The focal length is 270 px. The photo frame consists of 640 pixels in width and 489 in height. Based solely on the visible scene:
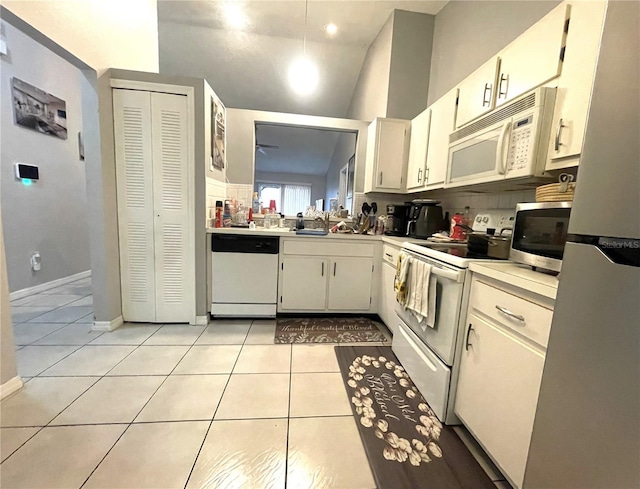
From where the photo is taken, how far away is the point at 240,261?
2.50 m

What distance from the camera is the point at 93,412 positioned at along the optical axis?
1390mm

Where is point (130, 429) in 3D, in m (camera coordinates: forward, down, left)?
(1.30, 0.90, 0.93)

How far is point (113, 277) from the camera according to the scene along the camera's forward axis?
2232 millimetres

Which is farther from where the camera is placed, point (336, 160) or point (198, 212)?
point (336, 160)

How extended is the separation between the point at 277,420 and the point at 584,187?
1.56 meters

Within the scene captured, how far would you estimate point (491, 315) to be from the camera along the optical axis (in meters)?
1.20

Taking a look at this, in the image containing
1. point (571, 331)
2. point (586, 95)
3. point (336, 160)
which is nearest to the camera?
point (571, 331)

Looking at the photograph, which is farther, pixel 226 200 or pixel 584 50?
pixel 226 200

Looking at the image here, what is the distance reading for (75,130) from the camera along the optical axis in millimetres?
3480

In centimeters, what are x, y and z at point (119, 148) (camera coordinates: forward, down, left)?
(217, -78, 163)

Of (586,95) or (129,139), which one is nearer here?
(586,95)

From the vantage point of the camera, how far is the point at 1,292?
4.67ft

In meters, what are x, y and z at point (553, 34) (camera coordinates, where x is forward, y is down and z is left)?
(1.20, -0.95, -1.06)

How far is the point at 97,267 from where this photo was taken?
2152 millimetres

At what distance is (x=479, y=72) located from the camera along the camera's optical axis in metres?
1.70

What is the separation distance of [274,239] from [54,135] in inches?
121

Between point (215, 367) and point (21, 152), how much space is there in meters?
3.19

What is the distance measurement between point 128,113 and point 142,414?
2184 mm

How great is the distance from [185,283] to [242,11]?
9.85ft

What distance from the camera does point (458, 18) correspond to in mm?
2424

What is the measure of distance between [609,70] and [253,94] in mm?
4763

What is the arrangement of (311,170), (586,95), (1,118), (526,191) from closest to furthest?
(586,95)
(526,191)
(1,118)
(311,170)
